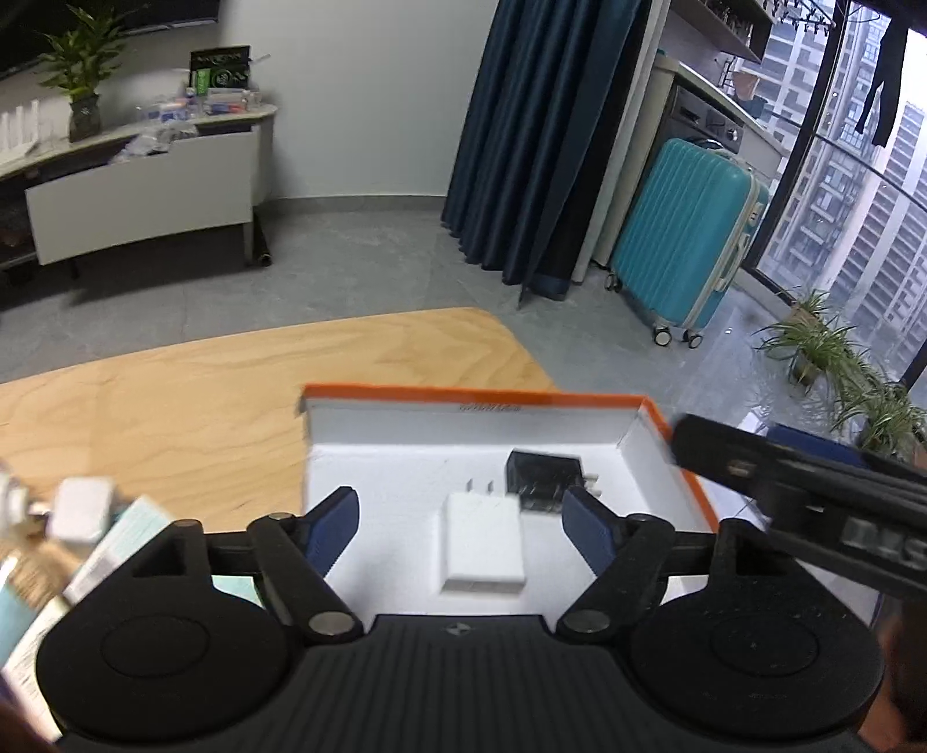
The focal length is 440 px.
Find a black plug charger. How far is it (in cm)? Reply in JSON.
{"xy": [542, 478], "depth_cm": 23.2}
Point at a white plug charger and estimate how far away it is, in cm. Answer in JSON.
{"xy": [484, 542], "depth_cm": 19.1}
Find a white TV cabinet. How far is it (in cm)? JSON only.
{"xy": [145, 192], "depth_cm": 66.4}
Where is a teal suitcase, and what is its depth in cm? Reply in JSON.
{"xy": [690, 232], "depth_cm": 97.3}
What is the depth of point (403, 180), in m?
1.382
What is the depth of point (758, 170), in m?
1.439
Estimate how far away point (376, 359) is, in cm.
30.8
